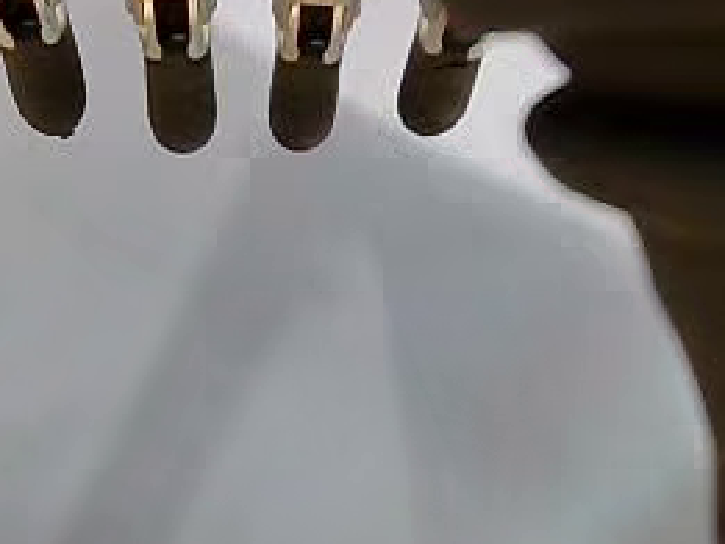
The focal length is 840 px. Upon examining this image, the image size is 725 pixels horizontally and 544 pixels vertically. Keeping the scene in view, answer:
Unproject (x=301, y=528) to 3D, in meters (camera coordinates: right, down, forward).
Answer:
(-0.048, 0.202, 0.661)

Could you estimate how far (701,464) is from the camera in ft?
2.44

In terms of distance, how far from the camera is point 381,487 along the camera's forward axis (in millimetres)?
674

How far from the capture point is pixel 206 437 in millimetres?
632

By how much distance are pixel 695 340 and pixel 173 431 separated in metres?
0.60

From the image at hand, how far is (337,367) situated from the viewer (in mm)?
652

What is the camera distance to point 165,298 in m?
0.61

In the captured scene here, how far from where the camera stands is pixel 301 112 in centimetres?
17.1

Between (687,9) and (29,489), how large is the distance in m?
0.64

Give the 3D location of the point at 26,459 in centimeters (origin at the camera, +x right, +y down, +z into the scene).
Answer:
(-25.0, 14.0, 59.9)

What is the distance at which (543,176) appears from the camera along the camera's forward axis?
677 mm

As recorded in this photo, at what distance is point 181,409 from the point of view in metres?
0.62

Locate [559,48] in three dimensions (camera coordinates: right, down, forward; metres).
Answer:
(0.013, -0.015, 0.058)

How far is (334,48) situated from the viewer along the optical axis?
0.15 meters
